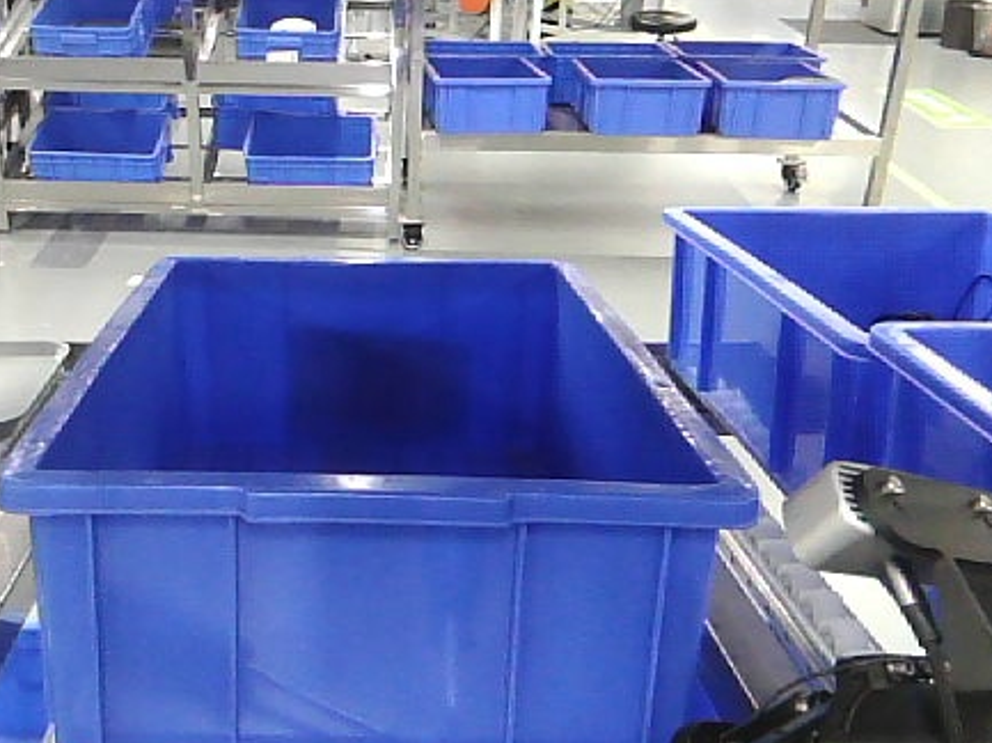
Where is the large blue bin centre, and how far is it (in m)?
(289, 510), 0.509 m
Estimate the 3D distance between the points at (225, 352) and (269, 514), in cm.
47.9
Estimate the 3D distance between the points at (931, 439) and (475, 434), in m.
0.389
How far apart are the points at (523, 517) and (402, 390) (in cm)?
47.4
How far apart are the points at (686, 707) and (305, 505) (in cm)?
22.4
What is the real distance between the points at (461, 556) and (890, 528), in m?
0.263
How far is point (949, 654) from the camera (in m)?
0.293
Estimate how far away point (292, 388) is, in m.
0.985
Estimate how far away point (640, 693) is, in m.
0.559
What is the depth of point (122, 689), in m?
0.562
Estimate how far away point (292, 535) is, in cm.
53.9
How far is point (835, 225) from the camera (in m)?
1.193
